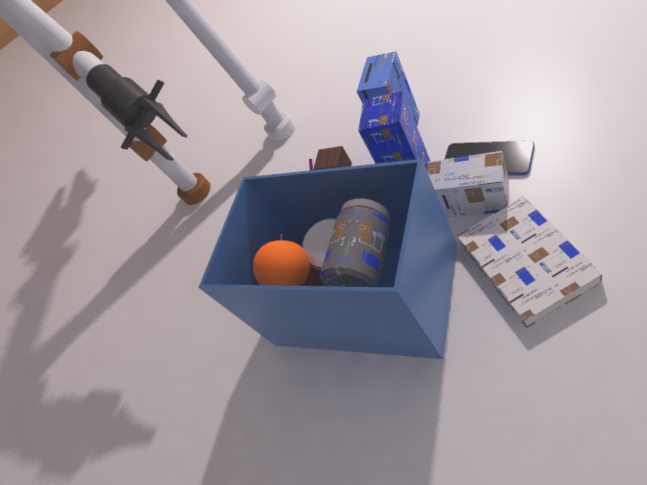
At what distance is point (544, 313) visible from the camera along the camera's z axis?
0.689m

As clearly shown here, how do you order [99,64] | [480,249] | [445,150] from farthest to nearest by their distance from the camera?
[445,150] > [99,64] > [480,249]

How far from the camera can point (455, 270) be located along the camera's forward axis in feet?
2.614

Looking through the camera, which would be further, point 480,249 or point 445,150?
point 445,150

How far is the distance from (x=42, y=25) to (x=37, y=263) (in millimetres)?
714

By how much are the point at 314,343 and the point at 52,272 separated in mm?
837

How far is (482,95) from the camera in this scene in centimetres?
98.4

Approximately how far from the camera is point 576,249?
70.0 centimetres

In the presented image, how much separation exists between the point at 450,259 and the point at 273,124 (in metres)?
0.584

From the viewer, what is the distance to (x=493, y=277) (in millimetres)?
733

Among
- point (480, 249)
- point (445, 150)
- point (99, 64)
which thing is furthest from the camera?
point (445, 150)

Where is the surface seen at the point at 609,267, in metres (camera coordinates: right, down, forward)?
(0.412, 0.035, 0.693)

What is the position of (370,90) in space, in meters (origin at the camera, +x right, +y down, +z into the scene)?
(0.085, -0.273, 0.888)

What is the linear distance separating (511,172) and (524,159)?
3.4 centimetres

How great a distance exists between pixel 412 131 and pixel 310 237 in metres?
0.243

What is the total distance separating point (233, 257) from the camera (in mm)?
771

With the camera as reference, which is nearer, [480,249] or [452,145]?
[480,249]

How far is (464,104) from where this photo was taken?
99.3 centimetres

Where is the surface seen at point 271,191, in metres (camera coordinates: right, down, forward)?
(-0.083, -0.084, 0.809)

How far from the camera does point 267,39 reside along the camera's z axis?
4.885ft

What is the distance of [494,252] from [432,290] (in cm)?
13.9

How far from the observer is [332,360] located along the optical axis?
80.6 centimetres
